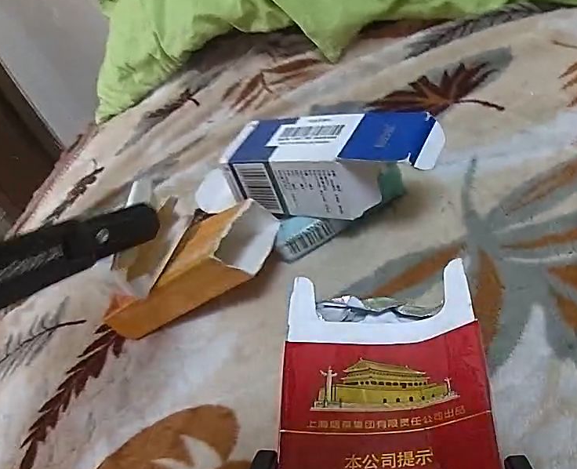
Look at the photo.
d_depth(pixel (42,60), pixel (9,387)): 73.9 cm
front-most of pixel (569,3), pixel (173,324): pixel (173,324)
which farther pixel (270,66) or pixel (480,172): pixel (270,66)
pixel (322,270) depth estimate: 23.5 cm
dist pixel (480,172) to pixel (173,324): 18.3 cm
